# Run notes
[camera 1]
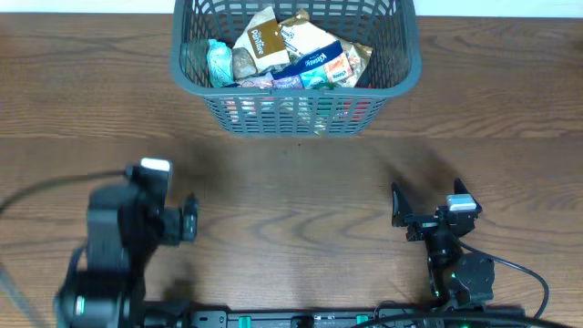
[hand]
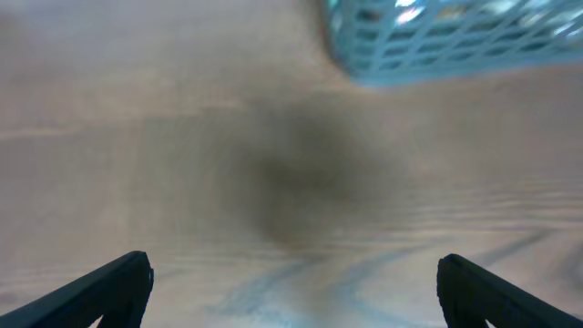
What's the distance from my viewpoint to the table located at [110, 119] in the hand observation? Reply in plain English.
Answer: Measured from the camera, the table located at [110, 119] in the hand observation is 372 mm away.
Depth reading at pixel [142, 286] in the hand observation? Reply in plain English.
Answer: Along the camera's viewing axis, pixel [142, 286] in the hand observation is 91 mm out.
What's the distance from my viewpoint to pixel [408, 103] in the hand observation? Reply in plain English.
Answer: Pixel [408, 103] in the hand observation is at a depth of 344 mm.
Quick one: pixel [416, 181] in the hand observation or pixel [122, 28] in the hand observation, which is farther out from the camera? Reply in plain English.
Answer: Of pixel [122, 28] in the hand observation and pixel [416, 181] in the hand observation, the one farther from the camera is pixel [122, 28] in the hand observation.
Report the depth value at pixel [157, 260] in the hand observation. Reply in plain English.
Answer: The distance from the camera to pixel [157, 260] in the hand observation comes out to 305 mm.
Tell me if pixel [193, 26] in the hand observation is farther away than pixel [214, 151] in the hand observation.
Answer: yes
